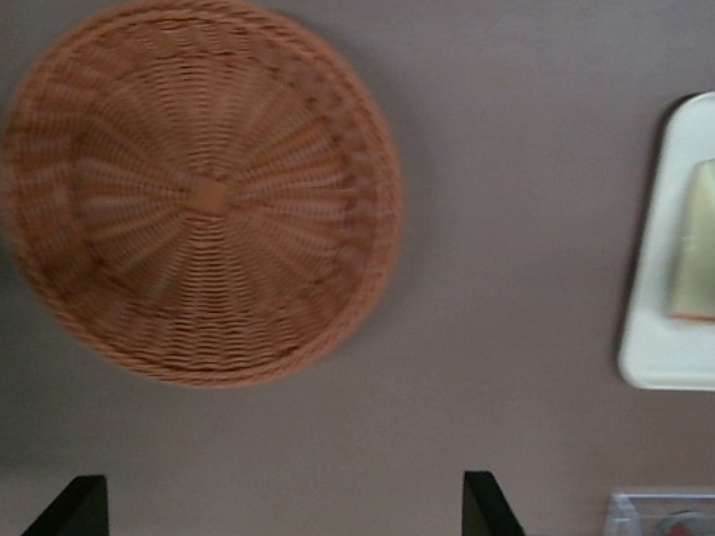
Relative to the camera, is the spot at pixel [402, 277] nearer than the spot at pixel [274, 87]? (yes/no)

No.

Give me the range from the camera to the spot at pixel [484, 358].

0.555 m.

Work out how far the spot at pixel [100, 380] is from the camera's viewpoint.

0.554 m.

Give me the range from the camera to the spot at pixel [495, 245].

0.520 m.

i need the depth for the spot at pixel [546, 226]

0.516 m.

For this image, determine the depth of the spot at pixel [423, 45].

0.465 m.

